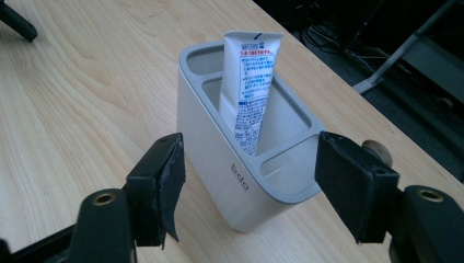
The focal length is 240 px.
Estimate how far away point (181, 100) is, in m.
0.213
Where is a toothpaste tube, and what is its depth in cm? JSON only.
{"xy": [250, 46], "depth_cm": 17.4}
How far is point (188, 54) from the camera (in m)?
0.195
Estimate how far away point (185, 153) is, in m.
0.272
